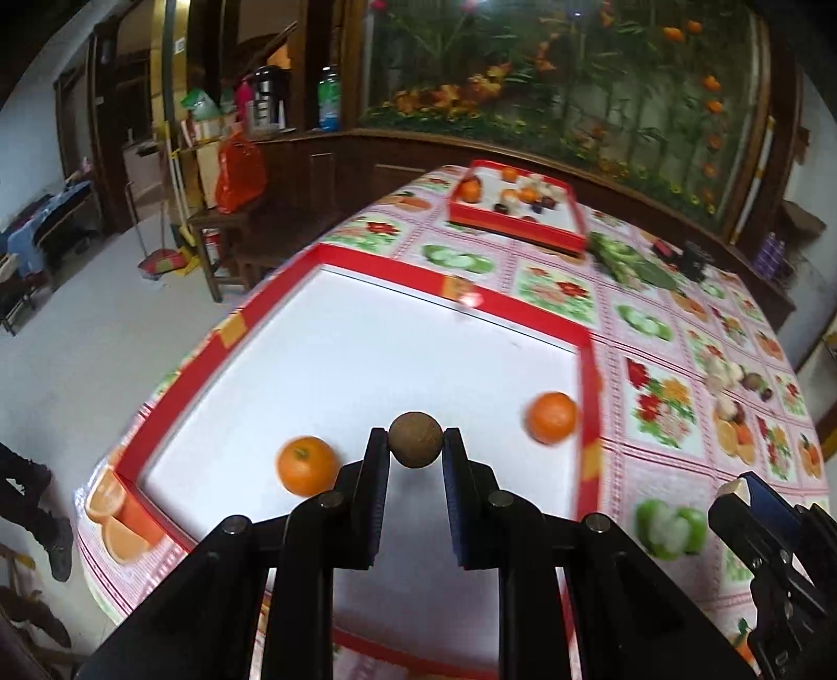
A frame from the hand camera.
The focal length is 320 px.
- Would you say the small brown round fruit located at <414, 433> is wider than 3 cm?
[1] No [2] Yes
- [1]
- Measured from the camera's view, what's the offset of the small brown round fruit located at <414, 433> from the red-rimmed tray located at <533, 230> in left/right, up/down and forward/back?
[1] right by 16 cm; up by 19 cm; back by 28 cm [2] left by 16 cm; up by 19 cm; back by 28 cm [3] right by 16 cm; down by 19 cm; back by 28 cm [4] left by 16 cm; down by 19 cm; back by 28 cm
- [4]
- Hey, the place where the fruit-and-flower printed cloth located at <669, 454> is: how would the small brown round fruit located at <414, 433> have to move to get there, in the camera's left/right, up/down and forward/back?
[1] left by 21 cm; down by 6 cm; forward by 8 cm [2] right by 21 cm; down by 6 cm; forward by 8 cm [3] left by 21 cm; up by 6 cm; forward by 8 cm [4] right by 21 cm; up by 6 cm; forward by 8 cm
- [2]
